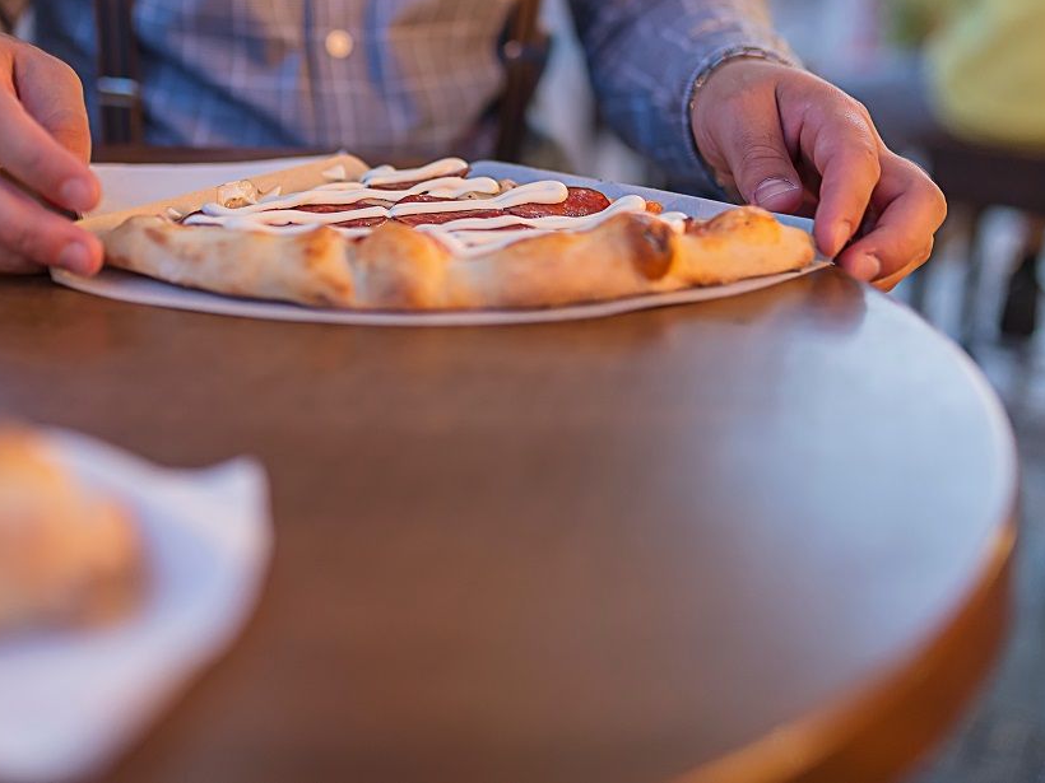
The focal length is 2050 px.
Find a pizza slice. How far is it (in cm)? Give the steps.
Position in the image: (436, 243)
Opposite edges: (88, 224), (809, 248)
Apparent size = √((809 − 88)² + (248 − 224)²) = 721 px
Physical size ≈ 29.4 cm
Distance from the camera = focal length × physical size ÷ apparent size = 2050 × 29.4 ÷ 721 = 83.6 cm
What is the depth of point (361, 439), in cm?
68.8
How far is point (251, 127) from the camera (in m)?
1.202
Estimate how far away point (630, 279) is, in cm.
81.3
